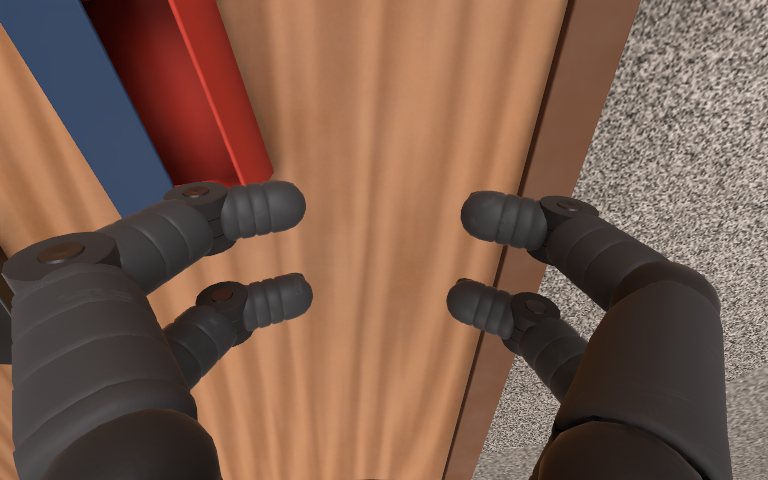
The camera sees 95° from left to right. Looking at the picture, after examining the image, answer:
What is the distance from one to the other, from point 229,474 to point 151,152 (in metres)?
0.525

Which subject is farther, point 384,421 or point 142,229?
point 384,421

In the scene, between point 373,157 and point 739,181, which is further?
point 739,181

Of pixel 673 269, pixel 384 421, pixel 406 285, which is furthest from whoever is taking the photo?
pixel 384 421

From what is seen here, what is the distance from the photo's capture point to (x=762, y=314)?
1.493m

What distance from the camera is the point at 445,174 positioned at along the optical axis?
28.0 centimetres

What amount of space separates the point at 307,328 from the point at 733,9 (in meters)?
1.342

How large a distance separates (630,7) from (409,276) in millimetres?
246

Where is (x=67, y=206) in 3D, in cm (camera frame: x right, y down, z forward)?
(-26.6, -2.8, 29.8)

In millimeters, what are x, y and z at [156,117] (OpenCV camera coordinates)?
(-165, -89, 256)

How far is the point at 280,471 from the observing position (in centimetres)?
52.7

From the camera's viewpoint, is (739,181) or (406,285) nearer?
(406,285)

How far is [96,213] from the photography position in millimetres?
301

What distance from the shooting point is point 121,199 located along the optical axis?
0.754ft

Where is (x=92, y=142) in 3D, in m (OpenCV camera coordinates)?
(-0.173, -0.058, 0.210)

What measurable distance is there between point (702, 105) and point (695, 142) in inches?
4.53

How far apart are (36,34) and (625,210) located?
1.475 meters

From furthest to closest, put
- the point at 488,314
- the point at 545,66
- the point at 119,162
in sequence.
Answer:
1. the point at 545,66
2. the point at 119,162
3. the point at 488,314

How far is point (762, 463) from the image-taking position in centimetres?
212.1

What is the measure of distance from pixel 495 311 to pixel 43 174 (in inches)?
14.11

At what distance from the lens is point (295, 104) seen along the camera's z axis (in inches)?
9.97

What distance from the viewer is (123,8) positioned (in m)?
0.221

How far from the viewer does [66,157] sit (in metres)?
0.275
